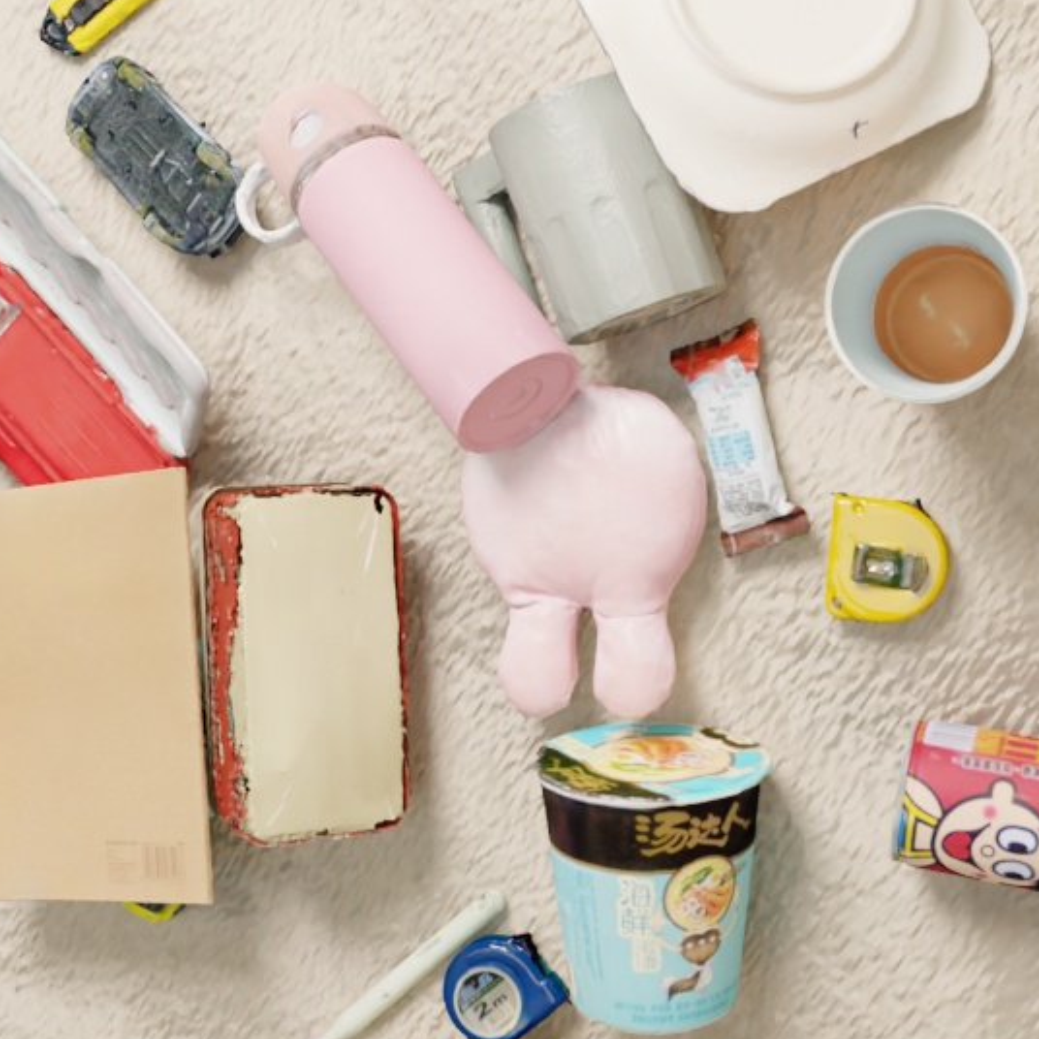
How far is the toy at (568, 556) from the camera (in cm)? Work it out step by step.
Opposite edges: (612, 386), (612, 716)
Actual size across the line of sight ≈ 15.5 cm
Size in the image = 716 − 386 = 330 px
Focal length ≈ 1780 px
Distance = focal length × actual size ÷ size in the image = 1780 × 15.5 ÷ 330 = 83.6 cm
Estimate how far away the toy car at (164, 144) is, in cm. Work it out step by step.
Opposite edges: (84, 79), (239, 240)
Actual size across the line of sight ≈ 11.3 cm
Size in the image = √((239 − 84)² + (240 − 79)²) = 223 px
Distance = focal length × actual size ÷ size in the image = 1780 × 11.3 ÷ 223 = 90.2 cm
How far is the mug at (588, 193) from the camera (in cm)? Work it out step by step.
Opposite edges: (519, 107), (660, 320)
Actual size across the line of sight ≈ 11.8 cm
Size in the image = √((660 − 519)² + (320 − 107)²) = 255 px
Distance = focal length × actual size ÷ size in the image = 1780 × 11.8 ÷ 255 = 82.4 cm
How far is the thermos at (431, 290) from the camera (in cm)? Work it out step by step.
Opposite edges: (276, 100), (547, 427)
Actual size across the line of sight ≈ 19.7 cm
Size in the image = √((547 − 276)² + (427 − 100)²) = 425 px
Distance = focal length × actual size ÷ size in the image = 1780 × 19.7 ÷ 425 = 82.5 cm
